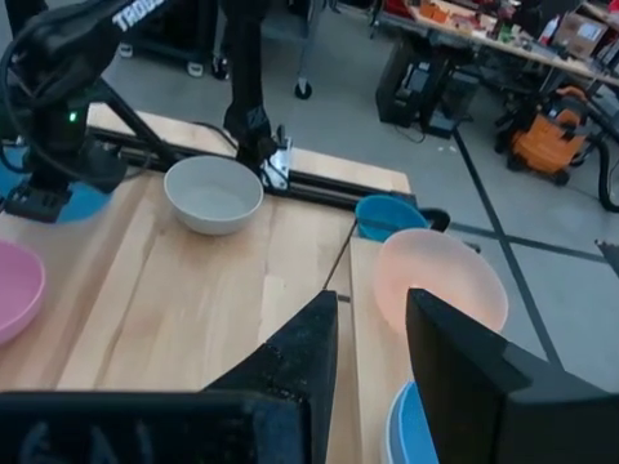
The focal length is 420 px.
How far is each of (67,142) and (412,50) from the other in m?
2.820

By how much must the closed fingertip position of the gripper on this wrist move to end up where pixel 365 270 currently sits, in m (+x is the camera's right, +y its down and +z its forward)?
(0.063, 0.033, 0.468)

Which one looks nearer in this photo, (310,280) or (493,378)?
(493,378)

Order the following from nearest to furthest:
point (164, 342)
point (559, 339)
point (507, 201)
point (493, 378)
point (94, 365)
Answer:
point (493, 378) < point (94, 365) < point (164, 342) < point (559, 339) < point (507, 201)

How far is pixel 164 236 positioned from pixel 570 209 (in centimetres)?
305.4

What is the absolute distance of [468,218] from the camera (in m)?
2.531

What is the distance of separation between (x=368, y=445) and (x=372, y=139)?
2.701 metres

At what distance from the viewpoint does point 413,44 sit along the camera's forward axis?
293.5 cm

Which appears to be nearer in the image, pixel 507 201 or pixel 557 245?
pixel 557 245

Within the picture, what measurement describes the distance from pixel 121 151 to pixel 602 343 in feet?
7.647

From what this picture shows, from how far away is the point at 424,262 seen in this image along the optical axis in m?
0.605

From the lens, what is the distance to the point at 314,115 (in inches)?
116.81

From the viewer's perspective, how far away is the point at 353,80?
11.690ft

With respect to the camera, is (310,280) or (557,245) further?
(557,245)

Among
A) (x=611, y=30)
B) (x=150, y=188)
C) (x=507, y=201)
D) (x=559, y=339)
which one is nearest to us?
(x=150, y=188)

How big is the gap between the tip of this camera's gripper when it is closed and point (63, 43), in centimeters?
47.9

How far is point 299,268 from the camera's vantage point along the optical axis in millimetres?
746

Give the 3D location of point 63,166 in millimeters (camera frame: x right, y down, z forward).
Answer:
(-301, -80, 524)

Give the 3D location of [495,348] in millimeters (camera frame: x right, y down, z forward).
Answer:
(32, 20, 70)

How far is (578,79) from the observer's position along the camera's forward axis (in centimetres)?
303.4

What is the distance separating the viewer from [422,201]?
2.538 meters

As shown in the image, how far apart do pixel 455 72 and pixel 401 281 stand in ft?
9.331

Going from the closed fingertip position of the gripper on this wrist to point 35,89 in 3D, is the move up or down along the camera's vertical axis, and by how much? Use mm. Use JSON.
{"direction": "up", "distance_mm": 171}

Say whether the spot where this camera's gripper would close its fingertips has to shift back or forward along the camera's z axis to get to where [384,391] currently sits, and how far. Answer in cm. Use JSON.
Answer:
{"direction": "forward", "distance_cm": 34.5}

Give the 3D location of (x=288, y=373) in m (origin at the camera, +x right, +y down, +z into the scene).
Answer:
(-0.003, 0.021, 0.063)

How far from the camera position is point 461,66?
2912mm

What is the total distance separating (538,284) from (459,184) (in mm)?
851
